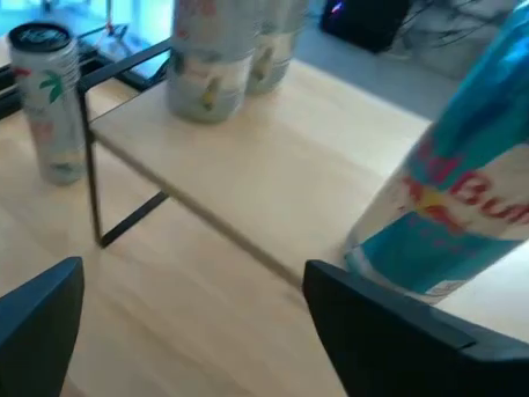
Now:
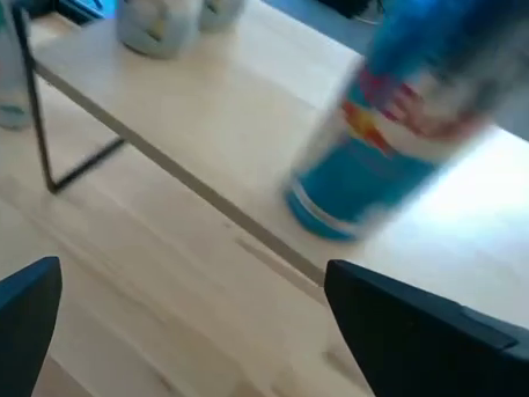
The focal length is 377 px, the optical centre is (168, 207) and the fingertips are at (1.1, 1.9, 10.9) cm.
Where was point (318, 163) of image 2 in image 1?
[378, 231]
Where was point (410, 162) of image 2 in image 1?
[480, 242]
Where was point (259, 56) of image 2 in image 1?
[303, 116]
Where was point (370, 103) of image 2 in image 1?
[436, 182]
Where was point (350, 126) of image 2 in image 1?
[412, 201]
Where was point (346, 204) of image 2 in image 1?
[411, 274]
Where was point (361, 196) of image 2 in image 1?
[426, 268]
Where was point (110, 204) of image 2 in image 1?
[157, 257]
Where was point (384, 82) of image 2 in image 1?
[451, 165]
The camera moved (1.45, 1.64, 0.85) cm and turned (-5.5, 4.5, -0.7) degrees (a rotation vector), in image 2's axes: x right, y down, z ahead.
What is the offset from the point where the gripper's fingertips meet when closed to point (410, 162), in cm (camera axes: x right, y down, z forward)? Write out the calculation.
Same point in image 1: (480, 242)
Lens distortion: small
With the camera's turn undone = (480, 242) rotated by (5.5, -4.5, 0.7) degrees = (432, 208)
Parallax in y = 208 - 162 = 46 px
Pixels from centre = 208 - 207 = 1 px
Depth = (focal length * move down - pixels from centre * move ahead) / parallax = (377 * 1.64 - 1 * 0.85) / 46 = (618.28 - 0.85) / 46 = 617.43 / 46 = 13.4 cm
Right of the camera = (x - centre x) * depth / focal length = (410 - 168) * 13.4 / 377 = 8.6 cm
Down from the camera = (y - centre y) * depth / focal length = (162 - 207) * 13.4 / 377 = -1.6 cm
Offset = (right, down, depth) - fingertips = (8.6, -1.6, 13.4) - (1.1, 1.9, 10.9) = (7.5, -3.5, 2.5) cm
Between the fingers? no
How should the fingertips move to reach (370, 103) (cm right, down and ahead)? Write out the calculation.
Same point in image 1: (436, 182)
Lens distortion: small
With the camera's turn undone = (436, 182) rotated by (5.5, -4.5, 0.7) degrees = (397, 150)
Parallax in y = 150 - 103 = 47 px
Pixels from centre = 150 - 207 = -57 px
Depth = (focal length * move down - pixels from centre * move ahead) / parallax = (377 * 1.64 - (-57) * 0.85) / 47 = (618.28 - (-48.45)) / 47 = 666.73 / 47 = 14.2 cm
Right of the camera = (x - centre x) * depth / focal length = (370 - 168) * 14.2 / 377 = 7.6 cm
Down from the camera = (y - centre y) * depth / focal length = (103 - 207) * 14.2 / 377 = -3.9 cm
Offset = (right, down, depth) - fingertips = (7.6, -3.9, 14.2) - (1.1, 1.9, 10.9) = (6.5, -5.8, 3.3) cm
Between the fingers? no
